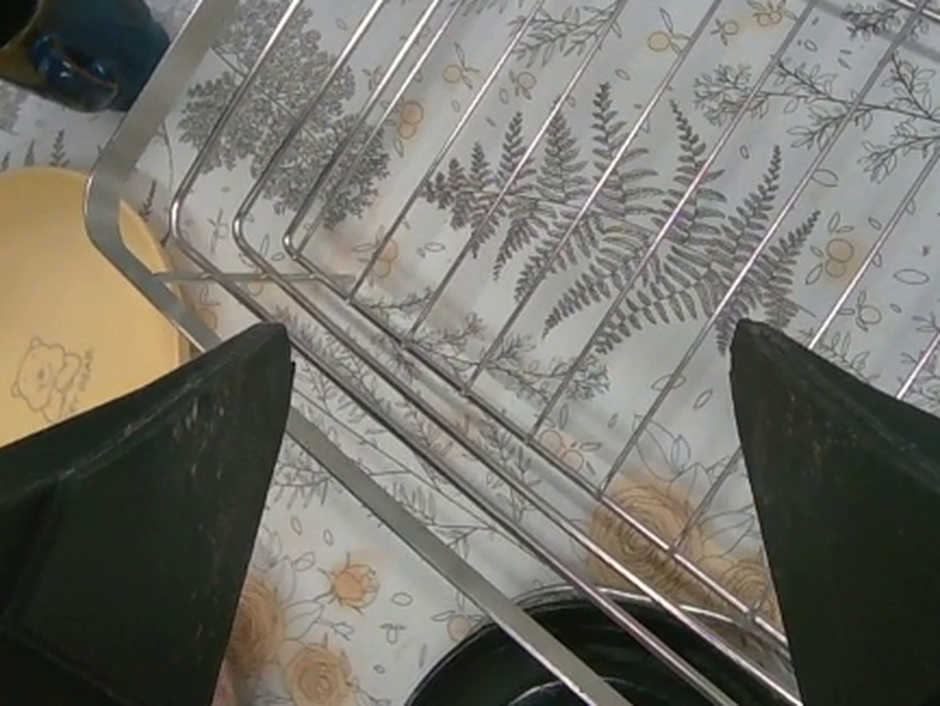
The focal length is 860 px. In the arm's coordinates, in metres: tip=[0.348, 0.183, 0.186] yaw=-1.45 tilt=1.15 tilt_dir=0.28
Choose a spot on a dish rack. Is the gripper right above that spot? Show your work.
Dish rack: pixel (650, 103)
Where the gripper would land: (676, 397)
Offset right in the image: about -0.004 m
Offset up in the image: about 0.111 m
Image right, in the arm's axes = (cos(yaw), sin(yaw)) = (cos(-1.45), sin(-1.45)) = (0.121, -0.993)
Image up, in the arm's axes = (-sin(yaw), cos(yaw)) = (0.993, 0.121)
Move = offset right * image right + offset up * image up = -0.004 * (0.121, -0.993) + 0.111 * (0.993, 0.121) = (0.110, 0.017) m
New position = tip + move = (0.348, 0.183) + (0.110, 0.017) = (0.458, 0.200) m
Length of the move = sqrt(0.110^2 + 0.017^2) = 0.111 m
Lined up (within 0.02 m)? 0.111 >= 0.02, so no
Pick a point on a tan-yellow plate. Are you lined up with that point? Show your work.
Tan-yellow plate: pixel (3, 331)
Where the gripper would land: (676, 397)
Offset right in the image: about -0.325 m
Offset up in the image: about 0.037 m
Image right, in the arm's axes = (cos(yaw), sin(yaw)) = (cos(-1.45), sin(-1.45)) = (0.121, -0.993)
Image up, in the arm's axes = (-sin(yaw), cos(yaw)) = (0.993, 0.121)
Move = offset right * image right + offset up * image up = -0.325 * (0.121, -0.993) + 0.037 * (0.993, 0.121) = (-0.003, 0.327) m
New position = tip + move = (0.348, 0.183) + (-0.003, 0.327) = (0.345, 0.510) m
Length of the move = sqrt((-0.003)^2 + 0.327^2) = 0.327 m
Lined up (within 0.02 m)? 0.327 >= 0.02, so no
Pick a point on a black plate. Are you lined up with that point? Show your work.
Black plate: pixel (489, 696)
Where the gripper would land: (676, 397)
Offset right in the image: about -0.060 m
Offset up in the image: about -0.096 m
Image right, in the arm's axes = (cos(yaw), sin(yaw)) = (cos(-1.45), sin(-1.45)) = (0.121, -0.993)
Image up, in the arm's axes = (-sin(yaw), cos(yaw)) = (0.993, 0.121)
Move = offset right * image right + offset up * image up = -0.060 * (0.121, -0.993) + (-0.096) * (0.993, 0.121) = (-0.103, 0.048) m
New position = tip + move = (0.348, 0.183) + (-0.103, 0.048) = (0.245, 0.231) m
Length of the move = sqrt((-0.103)^2 + 0.048^2) = 0.114 m
Lined up (within 0.02 m)? 0.114 >= 0.02, so no
